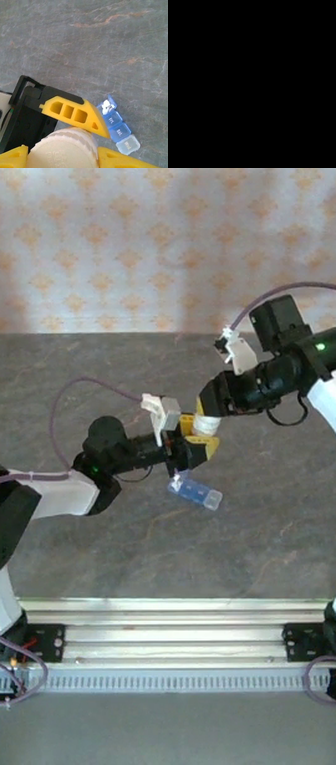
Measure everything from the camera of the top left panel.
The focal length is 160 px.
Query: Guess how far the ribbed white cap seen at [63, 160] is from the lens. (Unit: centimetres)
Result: 8 centimetres or so.
